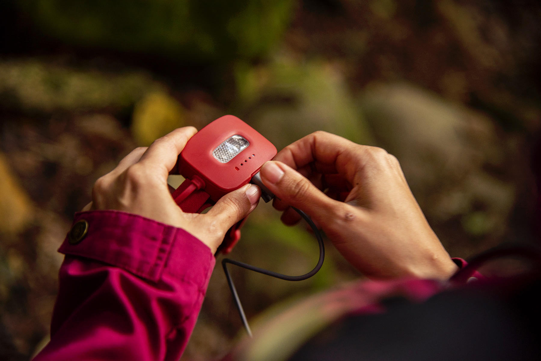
**How wide is the led lens from the gripper's point of view in cm? Digits only.**
1.5

**what length is the led lens
Use cm. Digits only.**
2.9

**Depth check: which is nearer the camera, the blurred rock at [447, 160] or the black charging cable?**
black charging cable

**How far are the black charging cable at [273, 273] and the blurred rock at [447, 160] from each other in cm? Digits only.**
52.6

